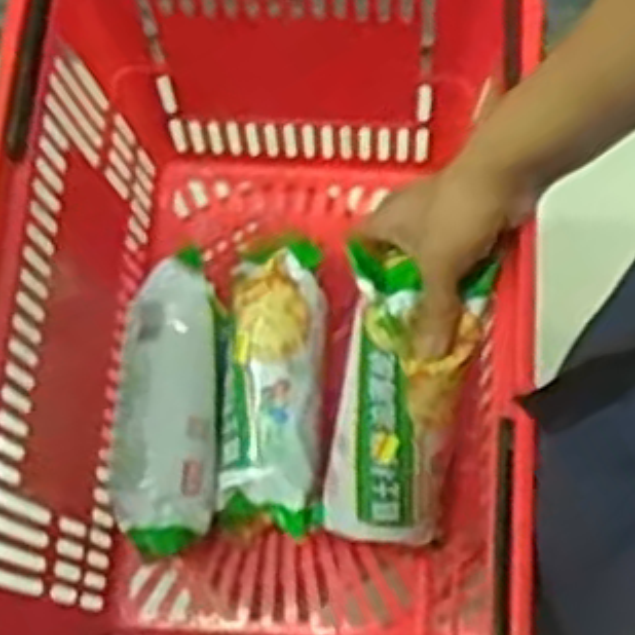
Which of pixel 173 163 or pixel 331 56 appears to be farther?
pixel 173 163

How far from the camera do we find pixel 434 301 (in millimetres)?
661

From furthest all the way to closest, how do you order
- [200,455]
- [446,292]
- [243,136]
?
1. [243,136]
2. [200,455]
3. [446,292]

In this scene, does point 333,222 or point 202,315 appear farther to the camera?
point 333,222

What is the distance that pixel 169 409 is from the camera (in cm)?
80.4

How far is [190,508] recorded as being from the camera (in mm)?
796

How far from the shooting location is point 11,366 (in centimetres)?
69.5

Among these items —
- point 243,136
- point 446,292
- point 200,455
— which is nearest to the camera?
point 446,292

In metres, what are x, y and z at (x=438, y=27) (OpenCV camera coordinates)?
(0.080, -0.191, 0.786)

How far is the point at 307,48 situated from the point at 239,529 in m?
0.338

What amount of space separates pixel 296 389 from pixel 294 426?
26mm

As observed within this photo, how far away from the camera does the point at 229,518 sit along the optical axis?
2.721 feet

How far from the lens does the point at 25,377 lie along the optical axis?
70.2 cm

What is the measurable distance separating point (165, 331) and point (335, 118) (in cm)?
20.0

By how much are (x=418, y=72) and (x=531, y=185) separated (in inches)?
9.85

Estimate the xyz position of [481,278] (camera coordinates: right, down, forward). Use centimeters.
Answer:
(9.2, -2.2, 66.2)

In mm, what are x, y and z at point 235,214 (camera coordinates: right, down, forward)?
(-65, -81, 945)

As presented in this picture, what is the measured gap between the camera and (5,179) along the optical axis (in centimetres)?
70.1

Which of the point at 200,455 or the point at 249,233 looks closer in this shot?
the point at 200,455

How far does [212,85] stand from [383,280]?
0.252 m

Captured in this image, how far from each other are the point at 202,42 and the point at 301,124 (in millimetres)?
100

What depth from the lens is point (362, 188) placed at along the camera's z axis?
2.996 feet

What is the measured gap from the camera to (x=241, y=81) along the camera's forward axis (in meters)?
0.845
